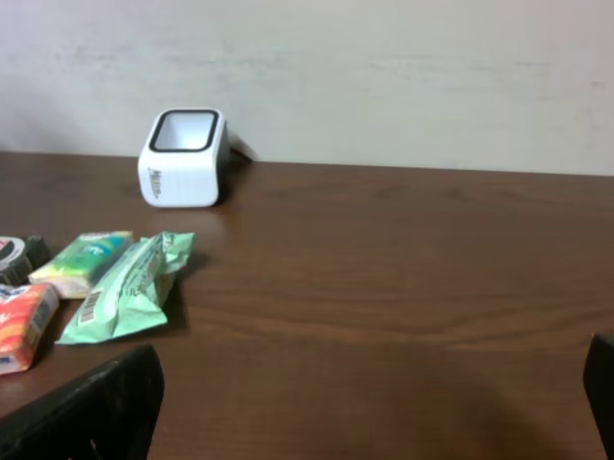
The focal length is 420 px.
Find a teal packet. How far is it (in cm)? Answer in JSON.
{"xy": [120, 308], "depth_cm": 29.8}
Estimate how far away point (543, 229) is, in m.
0.47
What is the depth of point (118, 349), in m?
0.31
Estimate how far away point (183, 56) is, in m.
0.55
